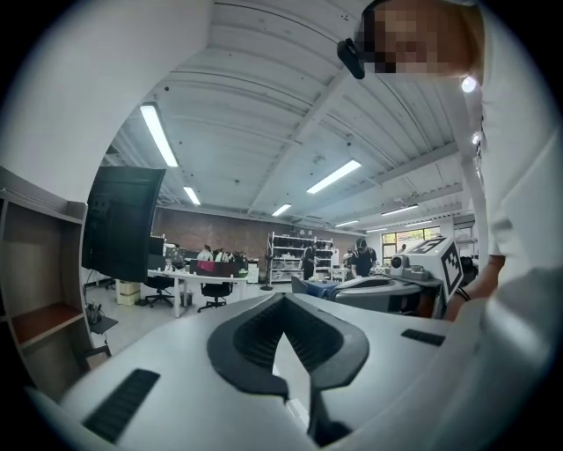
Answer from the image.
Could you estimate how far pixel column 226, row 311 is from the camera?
0.07 m
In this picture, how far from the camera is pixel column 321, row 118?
1.25 m
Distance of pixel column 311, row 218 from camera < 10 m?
Yes
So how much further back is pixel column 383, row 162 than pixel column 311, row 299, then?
1.88 m
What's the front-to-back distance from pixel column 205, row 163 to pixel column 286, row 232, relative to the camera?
2.89 m
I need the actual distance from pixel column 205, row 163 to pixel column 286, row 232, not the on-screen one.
3.75 m
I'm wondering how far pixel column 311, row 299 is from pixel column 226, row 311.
0.06 m
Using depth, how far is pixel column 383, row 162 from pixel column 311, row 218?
3.31 m
